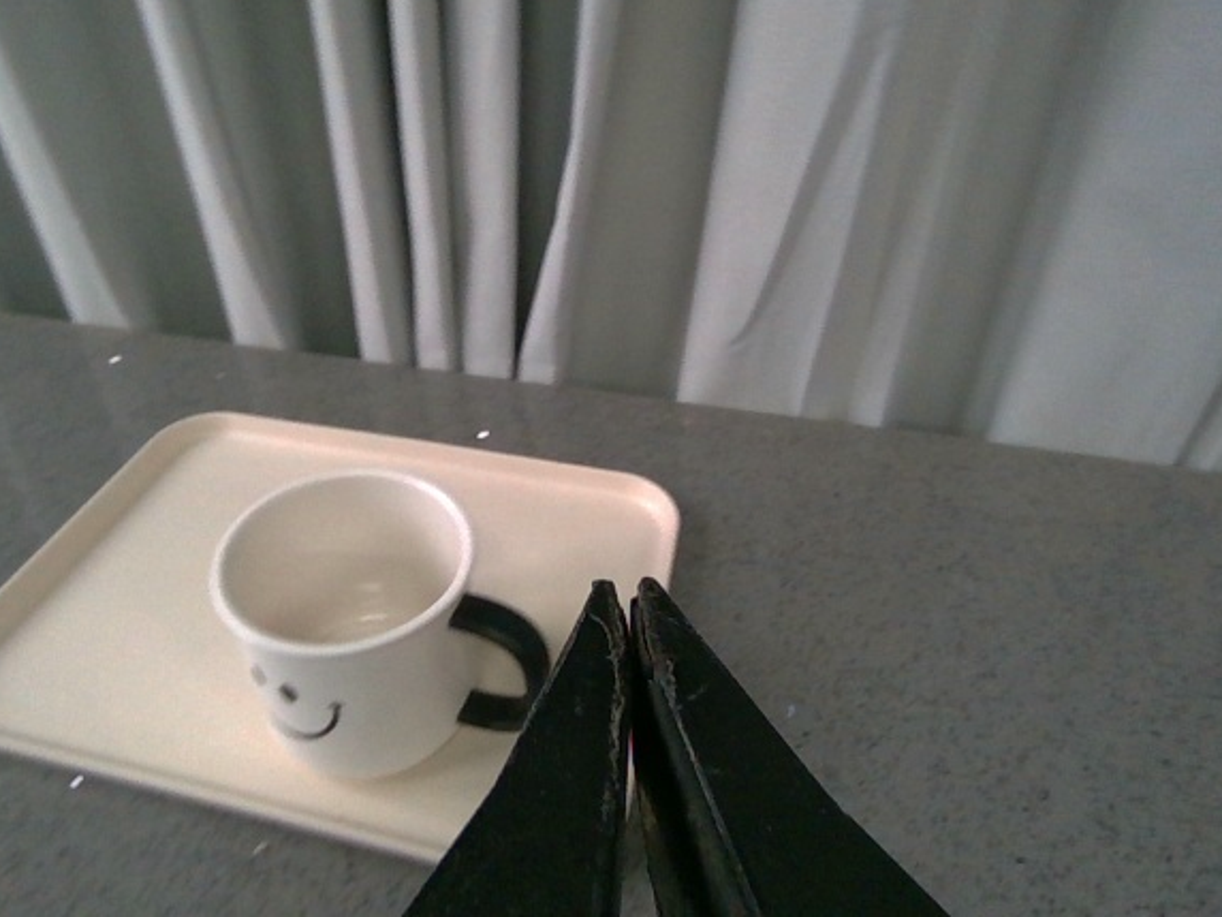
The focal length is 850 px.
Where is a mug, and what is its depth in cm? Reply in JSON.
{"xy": [340, 576], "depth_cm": 36.1}
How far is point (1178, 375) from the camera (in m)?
0.45
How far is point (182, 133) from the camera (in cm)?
52.3
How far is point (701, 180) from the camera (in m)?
0.48
